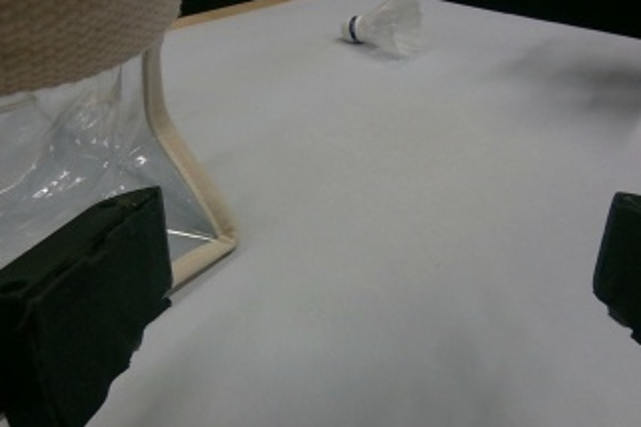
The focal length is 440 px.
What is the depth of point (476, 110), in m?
0.342
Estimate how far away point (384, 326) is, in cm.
17.7
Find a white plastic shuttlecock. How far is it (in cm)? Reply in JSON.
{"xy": [386, 28], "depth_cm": 44.6}
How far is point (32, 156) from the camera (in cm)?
26.5
